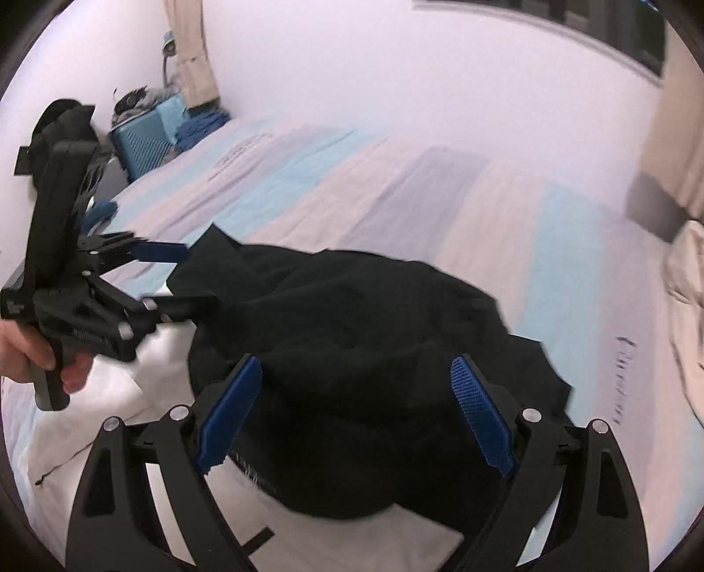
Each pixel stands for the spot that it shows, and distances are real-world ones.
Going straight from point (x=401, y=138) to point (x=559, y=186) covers 42.9 cm.
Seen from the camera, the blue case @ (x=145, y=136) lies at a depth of 73.3 cm.
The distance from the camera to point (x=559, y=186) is 47.5 cm.
